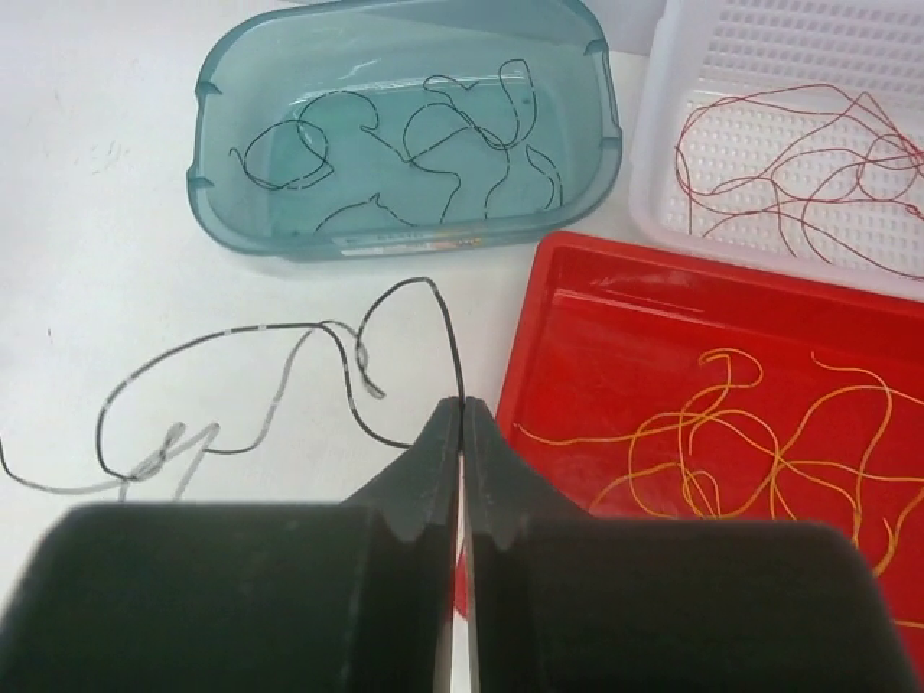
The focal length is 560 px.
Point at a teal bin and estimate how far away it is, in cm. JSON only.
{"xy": [370, 126], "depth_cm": 57.7}
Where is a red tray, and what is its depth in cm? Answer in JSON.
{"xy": [621, 321], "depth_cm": 49.4}
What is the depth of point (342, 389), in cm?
50.2
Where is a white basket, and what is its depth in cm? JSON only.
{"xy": [716, 49], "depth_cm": 52.2}
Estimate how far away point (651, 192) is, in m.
0.439
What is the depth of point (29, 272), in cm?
56.2
